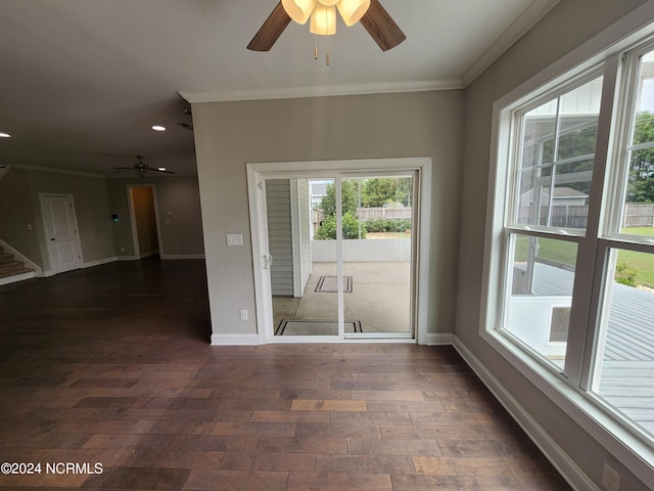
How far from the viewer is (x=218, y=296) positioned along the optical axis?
283cm

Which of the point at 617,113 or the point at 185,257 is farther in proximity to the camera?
the point at 185,257

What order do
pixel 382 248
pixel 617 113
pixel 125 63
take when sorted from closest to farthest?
pixel 617 113
pixel 125 63
pixel 382 248

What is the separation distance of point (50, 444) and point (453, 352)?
3.33m

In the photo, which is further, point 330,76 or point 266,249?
point 266,249

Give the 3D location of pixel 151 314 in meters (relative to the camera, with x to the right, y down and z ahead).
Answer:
(-2.69, 1.06, 3.82)

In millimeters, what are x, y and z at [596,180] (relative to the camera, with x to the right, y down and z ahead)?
(1347, -325, 1247)

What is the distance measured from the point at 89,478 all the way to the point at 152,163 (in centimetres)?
651

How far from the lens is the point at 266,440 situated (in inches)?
65.6

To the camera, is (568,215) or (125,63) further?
(125,63)

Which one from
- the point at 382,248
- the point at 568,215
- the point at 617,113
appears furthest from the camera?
the point at 382,248

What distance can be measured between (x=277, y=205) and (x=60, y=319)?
356 centimetres

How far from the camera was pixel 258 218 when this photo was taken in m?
2.69

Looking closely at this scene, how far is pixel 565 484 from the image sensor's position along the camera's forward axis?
1.37m

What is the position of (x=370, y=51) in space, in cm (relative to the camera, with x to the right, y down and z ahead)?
(33, -148, 190)

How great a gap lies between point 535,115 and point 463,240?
1170 millimetres

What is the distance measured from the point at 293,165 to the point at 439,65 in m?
1.56

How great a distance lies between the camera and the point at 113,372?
95.3 inches

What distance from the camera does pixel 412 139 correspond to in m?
2.51

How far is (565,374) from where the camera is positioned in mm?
1447

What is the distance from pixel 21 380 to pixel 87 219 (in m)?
6.55

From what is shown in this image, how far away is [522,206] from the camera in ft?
6.15

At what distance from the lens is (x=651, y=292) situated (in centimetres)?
111
